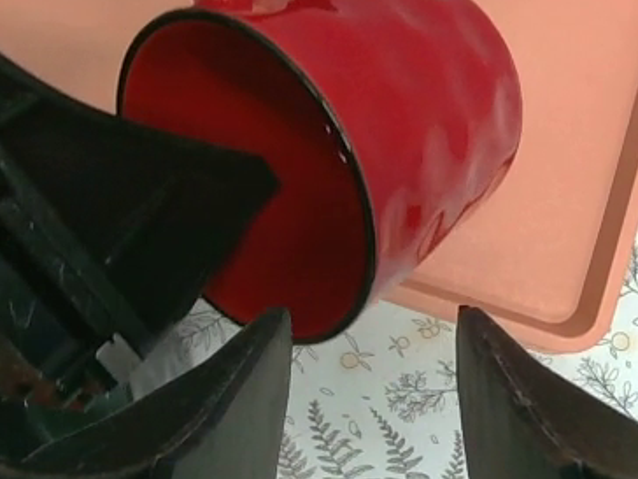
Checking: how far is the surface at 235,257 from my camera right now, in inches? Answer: About 8.5in
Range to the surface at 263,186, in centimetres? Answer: About 21.5cm
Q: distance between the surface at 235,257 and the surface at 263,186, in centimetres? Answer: About 2.3cm
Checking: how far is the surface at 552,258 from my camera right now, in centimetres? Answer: About 31.8cm
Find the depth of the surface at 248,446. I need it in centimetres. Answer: About 10.3cm
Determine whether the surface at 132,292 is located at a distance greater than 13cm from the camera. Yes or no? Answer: Yes
